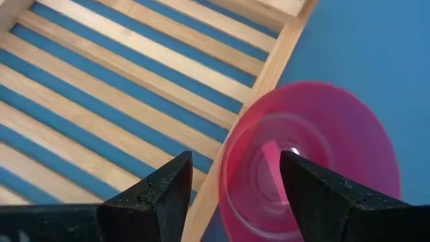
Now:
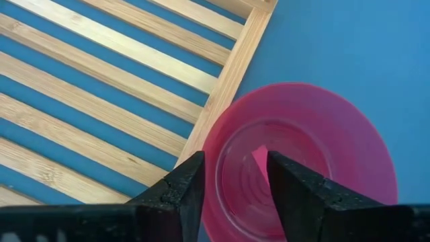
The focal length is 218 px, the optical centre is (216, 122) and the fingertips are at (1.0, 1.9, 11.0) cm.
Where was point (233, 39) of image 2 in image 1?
[266, 52]
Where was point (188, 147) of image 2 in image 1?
[221, 150]
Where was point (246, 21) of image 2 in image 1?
[279, 35]
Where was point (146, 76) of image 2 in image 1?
[186, 85]
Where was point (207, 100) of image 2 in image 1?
[241, 108]
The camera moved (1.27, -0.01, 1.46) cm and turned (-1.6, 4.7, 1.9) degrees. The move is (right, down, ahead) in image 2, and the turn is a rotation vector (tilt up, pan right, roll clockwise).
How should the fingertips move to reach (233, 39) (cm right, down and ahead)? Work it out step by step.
In image 1: (266, 52)
Lens distortion: small
With the camera's turn undone = (266, 52) rotated by (1.6, -4.7, -1.9) degrees = (245, 45)
Shift in x = 245 − 233 = 12 px
Pixels from centre = 245 − 216 = 29 px
Depth = (focal length × move right − pixels from centre × move ahead) / shift = (218 × 1.27 − 29 × 1.46) / 12 = (276.86 − 42.34) / 12 = 234.52 / 12 = 19.5 cm
Right of the camera = (x − centre x) × depth / focal length = (233 − 216) × 19.5 / 218 = 1.5 cm
Down from the camera = (y − centre y) × depth / focal length = (39 − 122) × 19.5 / 218 = -7.4 cm
From the fingertips = (right, down, depth) − fingertips = (1.5, -7.4, 19.5) − (1.0, 1.9, 11.0) = (0.5, -9.3, 8.5) cm
Is that point where the fingertips would close? no
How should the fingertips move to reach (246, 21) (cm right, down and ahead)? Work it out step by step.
In image 1: (279, 35)
Lens distortion: small
With the camera's turn undone = (279, 35) rotated by (1.6, -4.7, -1.9) degrees = (258, 28)
Shift in x = 258 − 246 = 12 px
Pixels from centre = 258 − 216 = 42 px
Depth = (focal length × move right − pixels from centre × move ahead) / shift = (218 × 1.27 − 42 × 1.46) / 12 = (276.86 − 61.32) / 12 = 215.54 / 12 = 18.0 cm
Right of the camera = (x − centre x) × depth / focal length = (246 − 216) × 18.0 / 218 = 2.5 cm
Down from the camera = (y − centre y) × depth / focal length = (21 − 122) × 18.0 / 218 = -8.3 cm
From the fingertips = (right, down, depth) − fingertips = (2.5, -8.3, 18.0) − (1.0, 1.9, 11.0) = (1.5, -10.2, 7.0) cm
Is that point where the fingertips would close? no
